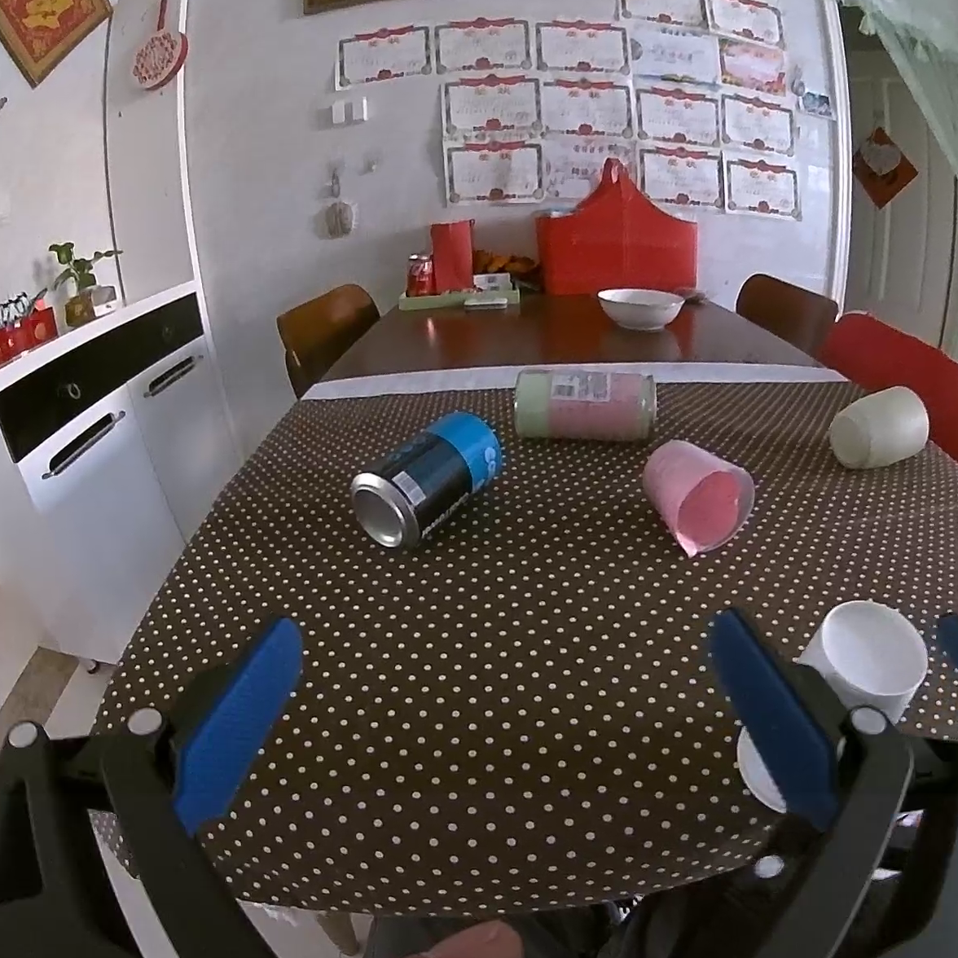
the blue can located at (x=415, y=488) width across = 6 cm.
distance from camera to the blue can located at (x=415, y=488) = 34 cm.
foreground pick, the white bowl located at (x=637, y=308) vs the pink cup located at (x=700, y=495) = The pink cup.
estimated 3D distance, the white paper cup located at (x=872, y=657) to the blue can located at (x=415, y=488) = 29 cm.
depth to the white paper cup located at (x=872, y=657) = 15 cm.
